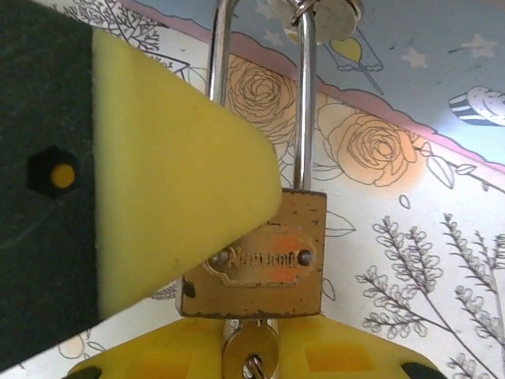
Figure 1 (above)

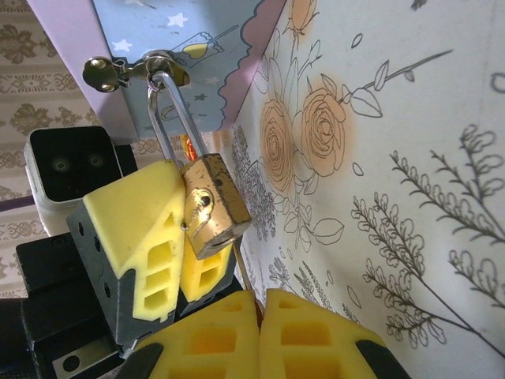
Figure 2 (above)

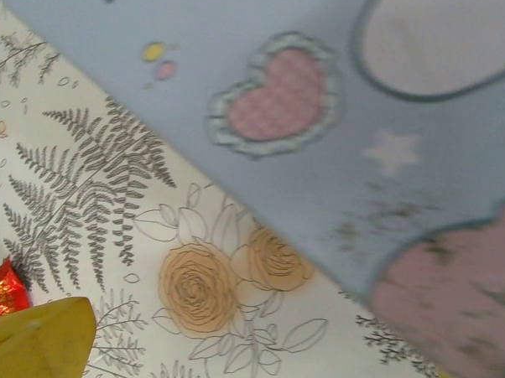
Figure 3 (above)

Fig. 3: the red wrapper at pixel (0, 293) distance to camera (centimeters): 17.7
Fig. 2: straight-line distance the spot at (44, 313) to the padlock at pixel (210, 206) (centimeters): 9.5
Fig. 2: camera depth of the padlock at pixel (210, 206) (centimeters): 9.7
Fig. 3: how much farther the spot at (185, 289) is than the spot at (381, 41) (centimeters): 10.2
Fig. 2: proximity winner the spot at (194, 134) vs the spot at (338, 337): spot at (338, 337)
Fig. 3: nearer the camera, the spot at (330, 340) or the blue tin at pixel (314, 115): blue tin at pixel (314, 115)
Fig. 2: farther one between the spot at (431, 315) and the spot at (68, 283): spot at (68, 283)
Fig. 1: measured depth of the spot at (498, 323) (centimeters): 11.1
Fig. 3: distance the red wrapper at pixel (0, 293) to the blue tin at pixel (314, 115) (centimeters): 20.9
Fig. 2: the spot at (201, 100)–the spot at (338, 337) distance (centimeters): 13.0
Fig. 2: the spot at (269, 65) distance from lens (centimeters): 12.5
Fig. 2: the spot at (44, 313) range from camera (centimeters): 12.9
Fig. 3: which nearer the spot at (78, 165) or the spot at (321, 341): spot at (321, 341)
